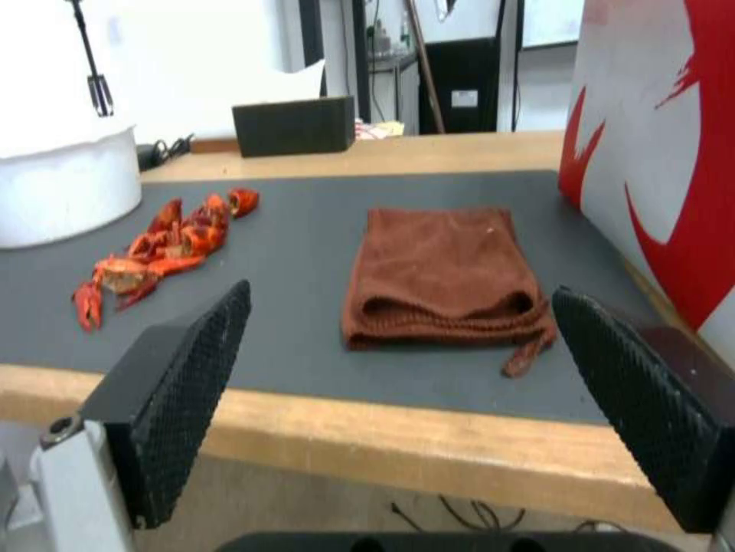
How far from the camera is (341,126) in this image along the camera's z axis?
712 mm

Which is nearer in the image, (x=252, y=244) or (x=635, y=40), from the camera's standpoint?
(x=635, y=40)

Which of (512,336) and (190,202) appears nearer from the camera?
(512,336)

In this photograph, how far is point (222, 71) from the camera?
32.79 inches

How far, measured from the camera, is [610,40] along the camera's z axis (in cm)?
30.5

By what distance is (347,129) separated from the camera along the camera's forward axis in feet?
2.375

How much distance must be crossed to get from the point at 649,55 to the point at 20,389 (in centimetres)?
45.8

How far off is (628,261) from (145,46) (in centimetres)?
100.1

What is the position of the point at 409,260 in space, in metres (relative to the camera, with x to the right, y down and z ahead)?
(0.035, -0.011, 0.310)

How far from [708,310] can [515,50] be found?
2.328 metres

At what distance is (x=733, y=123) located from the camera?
0.196m

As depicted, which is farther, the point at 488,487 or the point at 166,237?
the point at 166,237

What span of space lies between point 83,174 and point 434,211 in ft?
1.428

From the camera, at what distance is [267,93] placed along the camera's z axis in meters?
0.847

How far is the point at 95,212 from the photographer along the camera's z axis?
1.590ft

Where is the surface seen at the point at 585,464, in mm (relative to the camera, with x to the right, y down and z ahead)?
(97, 62, 165)

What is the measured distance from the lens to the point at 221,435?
20.4 centimetres

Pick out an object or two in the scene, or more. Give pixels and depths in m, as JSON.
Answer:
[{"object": "towel", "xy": [443, 267], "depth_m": 0.295}]
